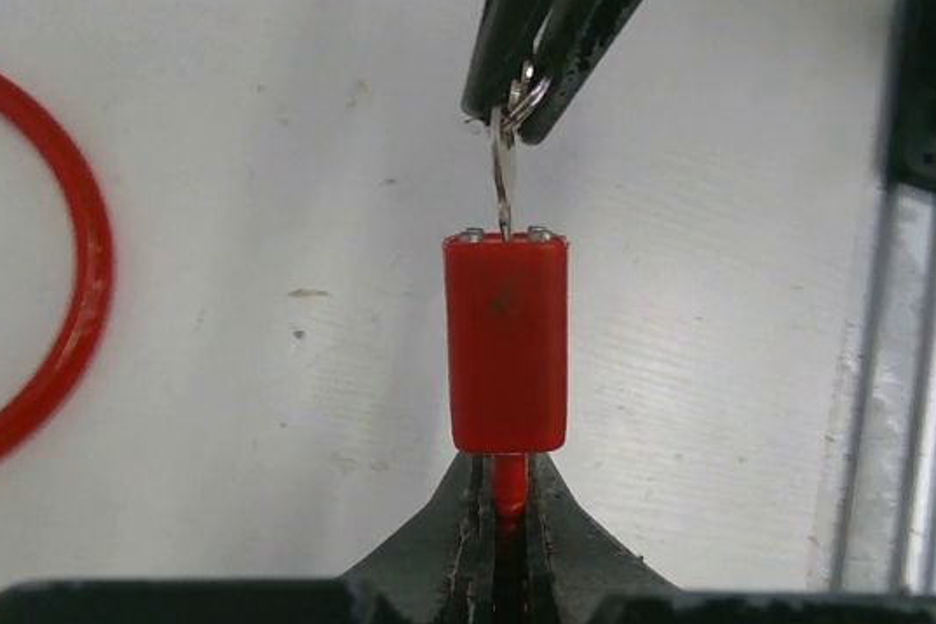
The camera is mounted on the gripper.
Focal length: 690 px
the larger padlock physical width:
1.7 cm.
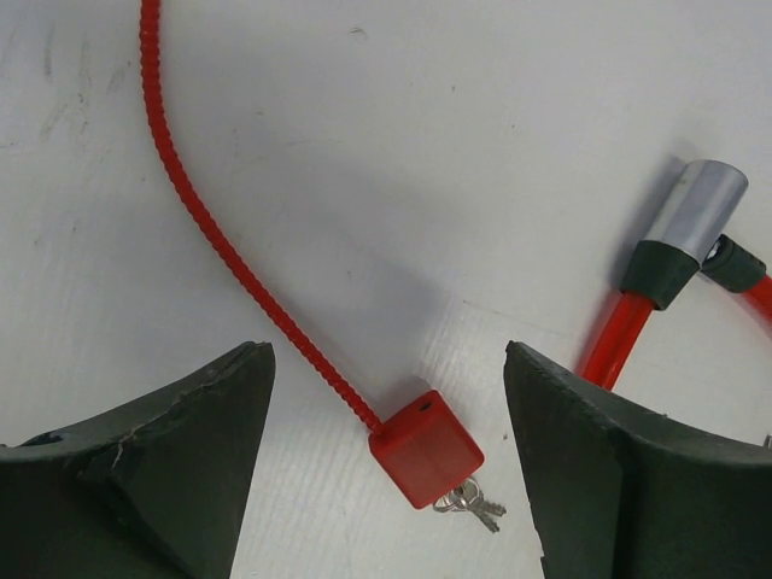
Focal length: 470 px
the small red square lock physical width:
3.2 cm.
